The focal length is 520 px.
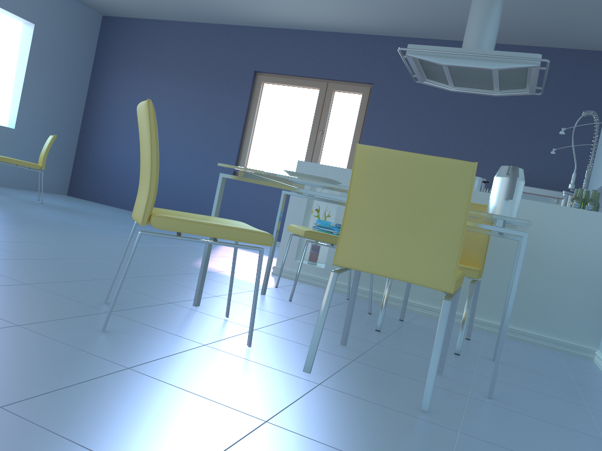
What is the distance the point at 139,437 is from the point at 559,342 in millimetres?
2595

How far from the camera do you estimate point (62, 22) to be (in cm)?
653

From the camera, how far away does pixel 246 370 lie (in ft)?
4.82

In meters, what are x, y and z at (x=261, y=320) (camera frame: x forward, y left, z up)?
(2.13, 0.16, -0.39)

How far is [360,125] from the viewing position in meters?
5.72

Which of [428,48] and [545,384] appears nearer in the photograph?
[545,384]

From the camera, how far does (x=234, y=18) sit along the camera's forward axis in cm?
609

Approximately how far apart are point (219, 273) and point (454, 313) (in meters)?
1.64

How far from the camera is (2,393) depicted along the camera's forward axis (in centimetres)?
102

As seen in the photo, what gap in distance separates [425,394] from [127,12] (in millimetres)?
6706

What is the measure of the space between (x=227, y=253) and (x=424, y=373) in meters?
2.66

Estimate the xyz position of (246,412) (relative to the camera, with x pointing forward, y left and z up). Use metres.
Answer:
(1.18, 0.12, -0.42)

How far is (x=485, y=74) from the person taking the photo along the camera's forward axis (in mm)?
3335

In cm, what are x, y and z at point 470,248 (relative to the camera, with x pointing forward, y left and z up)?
(263, -85, -12)

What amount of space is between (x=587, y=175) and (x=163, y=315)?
337cm

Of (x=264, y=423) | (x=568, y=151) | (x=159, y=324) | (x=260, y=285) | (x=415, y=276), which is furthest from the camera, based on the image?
(x=568, y=151)

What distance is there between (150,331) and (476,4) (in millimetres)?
2953

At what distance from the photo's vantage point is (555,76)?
16.3 feet

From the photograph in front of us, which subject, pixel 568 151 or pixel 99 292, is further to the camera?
pixel 568 151

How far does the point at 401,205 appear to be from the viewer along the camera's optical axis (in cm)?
149

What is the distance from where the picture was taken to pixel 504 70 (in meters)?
3.21

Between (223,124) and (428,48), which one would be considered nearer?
(428,48)

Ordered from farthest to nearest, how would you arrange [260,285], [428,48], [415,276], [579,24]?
[579,24]
[428,48]
[260,285]
[415,276]
